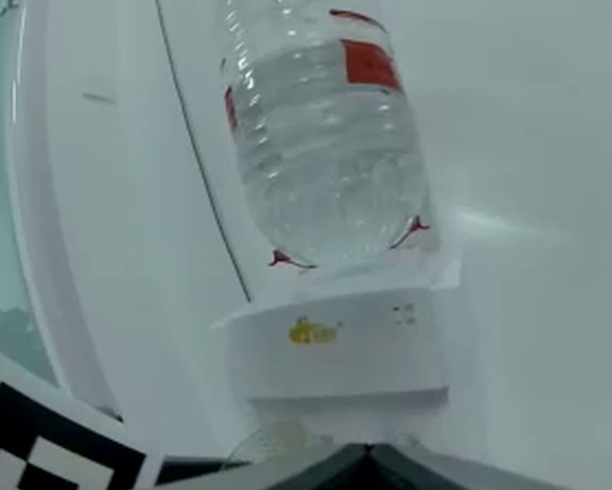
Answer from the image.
Query: Based on this photo, what's the distance between the dispenser at (332, 337) and pixel (165, 398)?
Result: Roughly 665 millimetres.
Query: need distance pixel (288, 80) to pixel (424, 67)
Result: Roughly 296 millimetres.
Query: depth of the dispenser at (332, 337)
Result: Roughly 323 millimetres.
